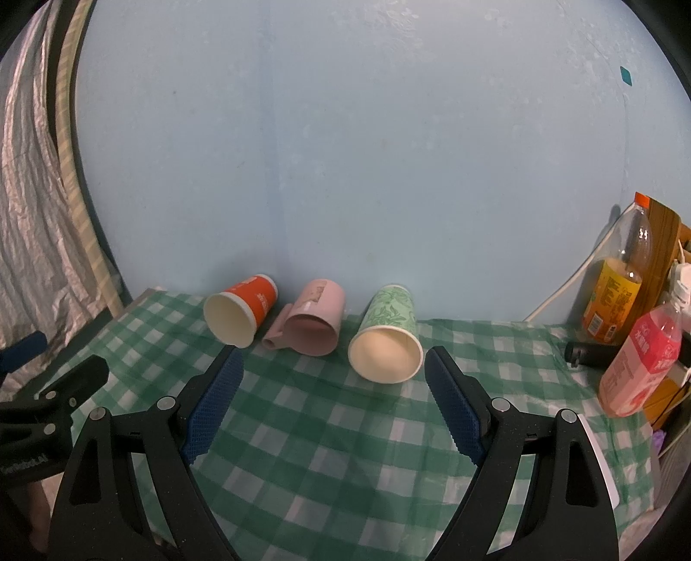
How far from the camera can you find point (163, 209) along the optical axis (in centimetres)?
41.2

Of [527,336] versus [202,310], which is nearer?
[527,336]

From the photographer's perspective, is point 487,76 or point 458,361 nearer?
point 487,76

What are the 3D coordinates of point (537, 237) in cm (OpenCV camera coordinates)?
(29.4, -6.2, 30.5)

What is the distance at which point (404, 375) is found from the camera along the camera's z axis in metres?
0.301

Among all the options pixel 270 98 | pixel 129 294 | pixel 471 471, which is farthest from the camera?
pixel 129 294

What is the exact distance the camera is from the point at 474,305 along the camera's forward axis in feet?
1.256

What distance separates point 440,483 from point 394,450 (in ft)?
0.204

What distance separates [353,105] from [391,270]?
236 mm

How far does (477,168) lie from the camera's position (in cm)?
28.5

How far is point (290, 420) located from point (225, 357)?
0.690 feet

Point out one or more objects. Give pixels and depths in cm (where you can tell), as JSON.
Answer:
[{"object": "orange paper cup", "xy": [240, 309], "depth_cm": 33.8}, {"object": "green patterned paper cup", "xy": [386, 340], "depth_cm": 36.0}, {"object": "pink handled mug", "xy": [313, 323]}]

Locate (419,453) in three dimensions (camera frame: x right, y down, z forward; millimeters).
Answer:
(85, 176, 221)

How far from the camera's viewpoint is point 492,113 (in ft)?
0.791

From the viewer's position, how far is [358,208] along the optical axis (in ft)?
1.144

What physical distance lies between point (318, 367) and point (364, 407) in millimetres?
84

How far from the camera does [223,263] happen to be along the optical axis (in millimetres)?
442

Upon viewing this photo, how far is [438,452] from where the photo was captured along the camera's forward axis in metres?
0.219
